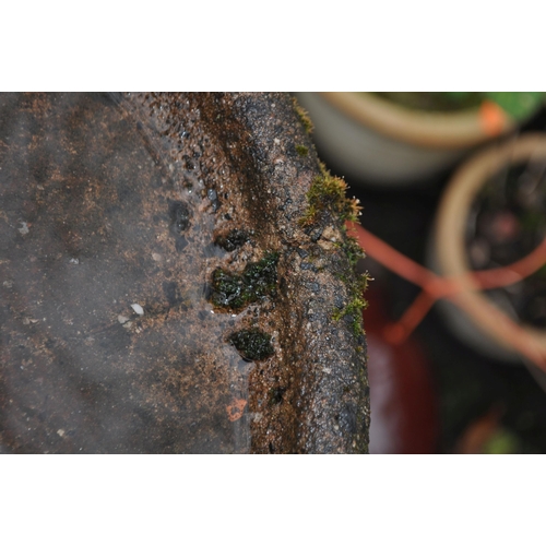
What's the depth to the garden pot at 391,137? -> 666 mm
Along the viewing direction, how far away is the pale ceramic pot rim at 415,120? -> 652 mm
